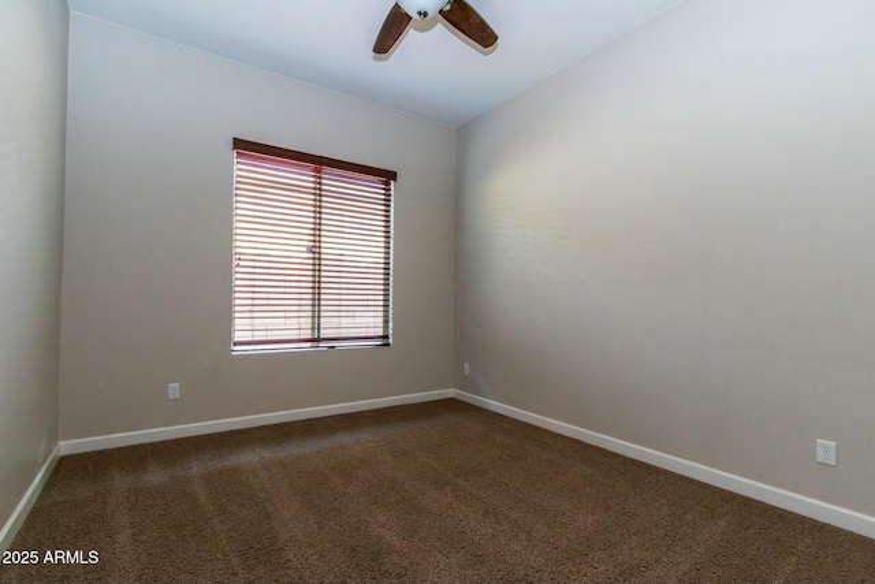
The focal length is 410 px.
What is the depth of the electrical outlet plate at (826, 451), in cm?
193.2
